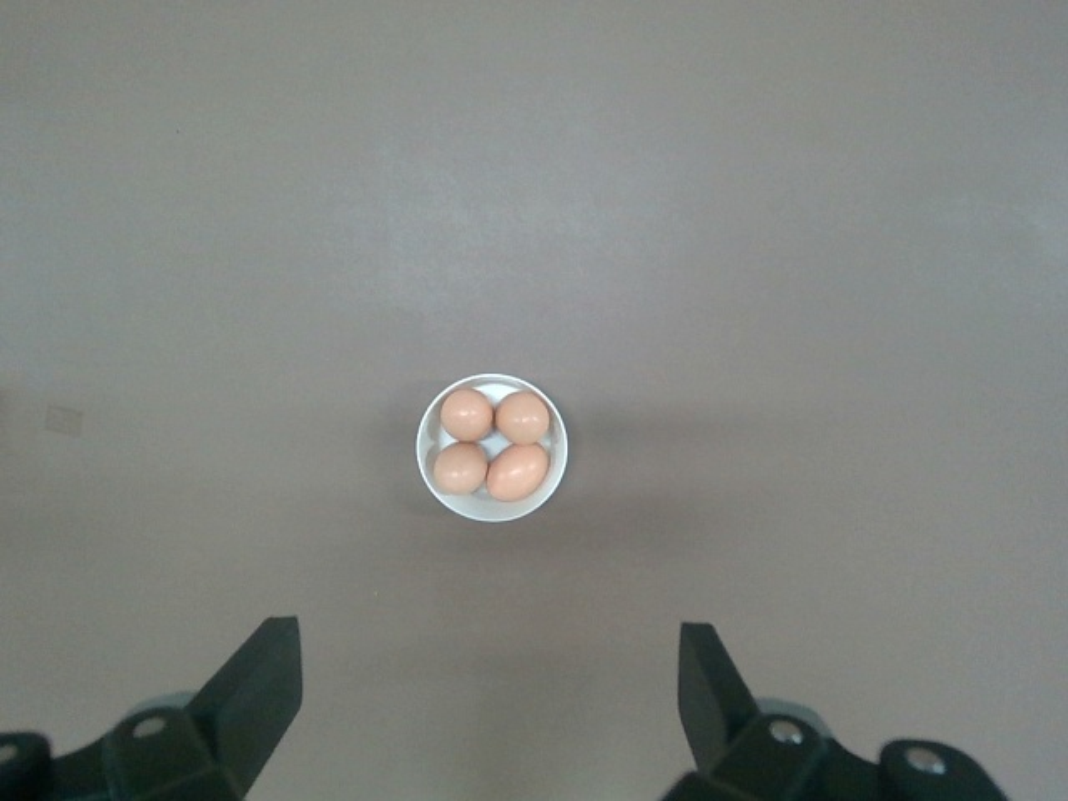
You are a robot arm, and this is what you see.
Q1. To fill a windowsill from end to end, which would you need a smaller number of, the bowl @ (479, 508) or the tan-orange egg @ (464, 409)?
a) the tan-orange egg
b) the bowl
A1. b

Q2. Would it be wrong to call the tan-orange egg @ (464, 409) the larger one compared with the bowl @ (479, 508)?
a) no
b) yes
A2. b

